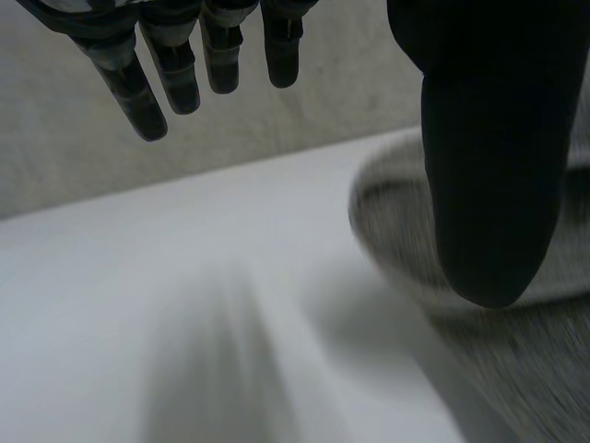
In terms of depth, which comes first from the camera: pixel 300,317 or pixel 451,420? pixel 451,420
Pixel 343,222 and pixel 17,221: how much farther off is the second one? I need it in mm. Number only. 170
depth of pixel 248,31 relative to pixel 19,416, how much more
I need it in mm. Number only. 382
